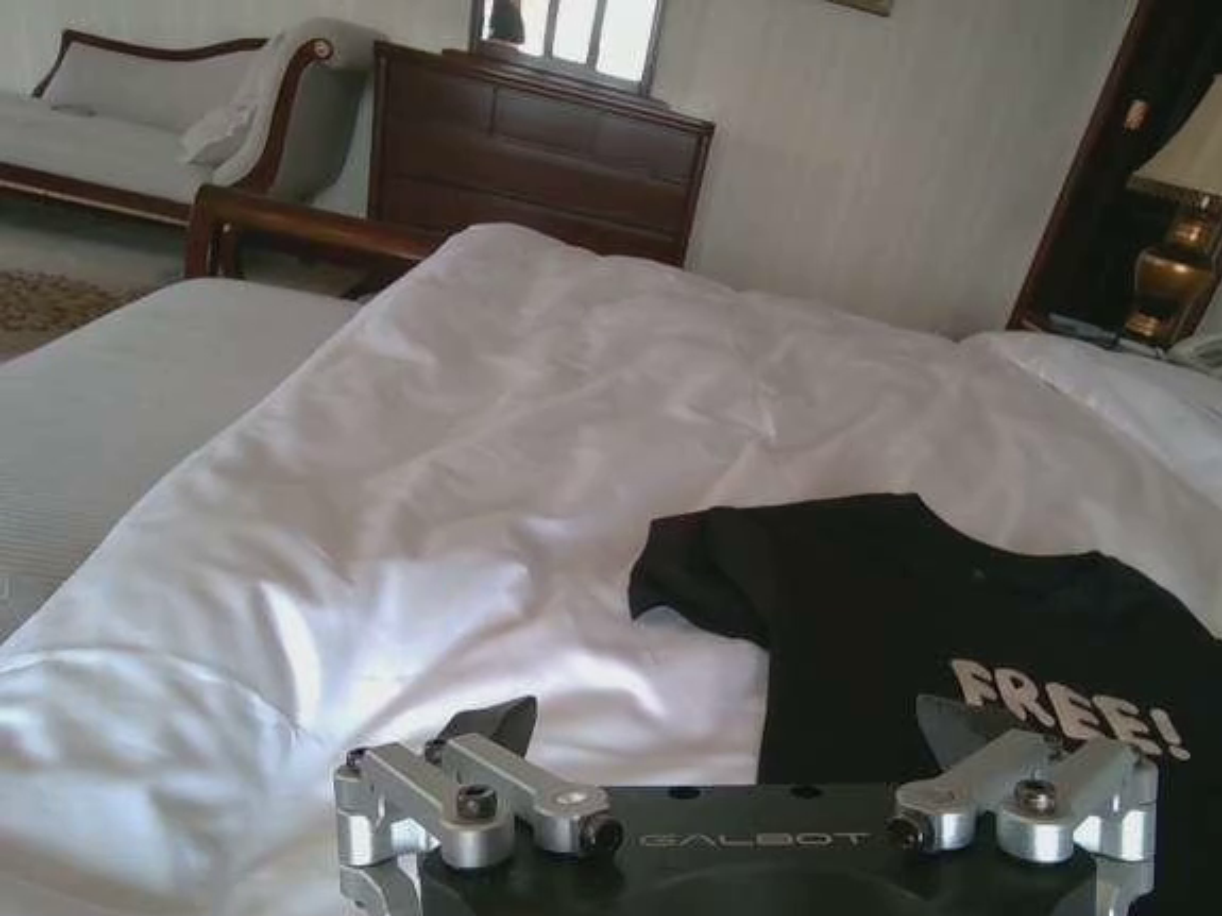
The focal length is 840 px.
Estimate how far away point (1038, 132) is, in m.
3.46
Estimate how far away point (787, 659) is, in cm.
51.5
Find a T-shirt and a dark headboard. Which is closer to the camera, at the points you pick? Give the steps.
T-shirt: pixel (880, 606), depth ≈ 60.4 cm
Dark headboard: pixel (483, 139), depth ≈ 289.0 cm
Compare the depths: 60.4 < 289.0
Closer: T-shirt
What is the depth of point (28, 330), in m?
2.20
